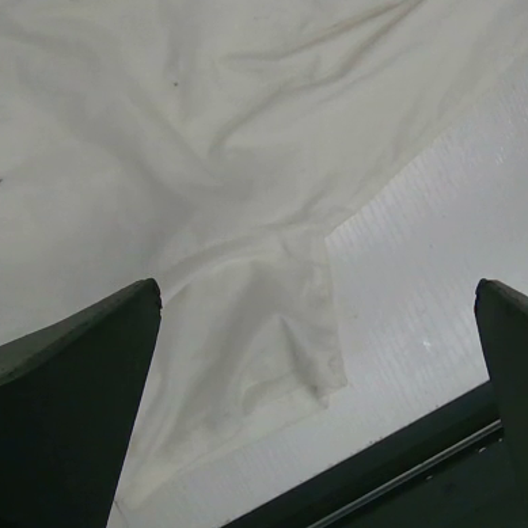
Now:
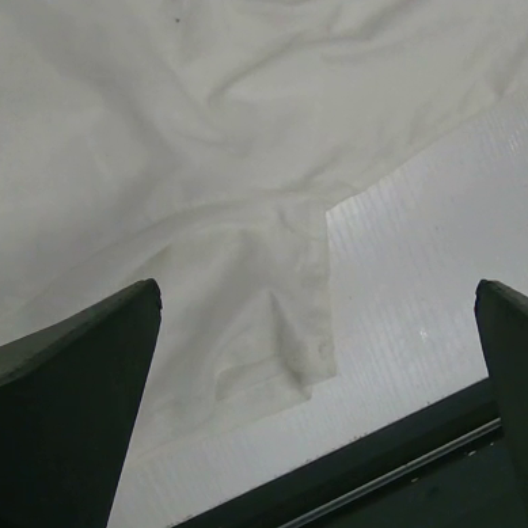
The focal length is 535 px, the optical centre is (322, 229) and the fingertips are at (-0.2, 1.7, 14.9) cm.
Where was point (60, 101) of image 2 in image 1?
[82, 167]
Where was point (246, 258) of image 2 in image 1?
[256, 288]
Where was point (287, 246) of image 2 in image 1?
[292, 273]
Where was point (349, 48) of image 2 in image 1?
[331, 88]
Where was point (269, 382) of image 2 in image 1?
[289, 395]
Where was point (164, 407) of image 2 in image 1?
[198, 425]
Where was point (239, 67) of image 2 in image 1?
[234, 118]
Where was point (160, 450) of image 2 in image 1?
[198, 463]
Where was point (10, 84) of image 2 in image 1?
[39, 158]
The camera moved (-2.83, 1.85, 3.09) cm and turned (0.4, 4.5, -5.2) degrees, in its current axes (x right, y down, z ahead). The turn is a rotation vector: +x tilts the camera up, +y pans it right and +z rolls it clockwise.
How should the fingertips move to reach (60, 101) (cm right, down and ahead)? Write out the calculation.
In image 1: (82, 167)
Lens distortion: small
Without the rotation = (82, 167) rotated by (-0.4, -4.5, 5.2) degrees = (37, 144)
Disparity in y = 144 - 101 = 43 px
Pixels from centre = 144 - 229 = -85 px
Depth = (focal length * move down - pixels from centre * move ahead) / disparity = (535 * 1.85 - (-85) * 3.09) / 43 = (989.75 - (-262.65)) / 43 = 1252.4 / 43 = 29.1 cm
Right of the camera ≈ -14.4 cm
Down from the camera ≈ -7.1 cm
From the fingertips = (right, down, depth) - fingertips = (-14.4, -7.1, 29.1) - (-0.2, 1.7, 14.9) = (-14.2, -8.8, 14.2) cm
Between the fingers? no
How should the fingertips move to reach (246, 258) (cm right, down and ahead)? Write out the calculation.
In image 1: (256, 288)
Lens distortion: small
Without the rotation = (256, 288) rotated by (-0.4, -4.5, 5.2) degrees = (207, 284)
Disparity in x = 207 - 246 = -39 px
Pixels from centre = 207 - 322 = -115 px
Depth = (focal length * move right - pixels from centre * move ahead) / disparity = (535 * (-2.83) - (-115) * 3.09) / (-39) = (-1514.05 - (-355.35)) / (-39) = -1158.7 / (-39) = 29.7 cm
Right of the camera = (x - centre x) * depth / focal length = (246 - 322) * 29.7 / 535 = -4.2 cm
Down from the camera = (y - centre y) * depth / focal length = (258 - 229) * 29.7 / 535 = 1.6 cm
From the fingertips = (right, down, depth) - fingertips = (-4.2, 1.6, 29.7) - (-0.2, 1.7, 14.9) = (-4.0, -0.1, 14.8) cm
Between the fingers? no
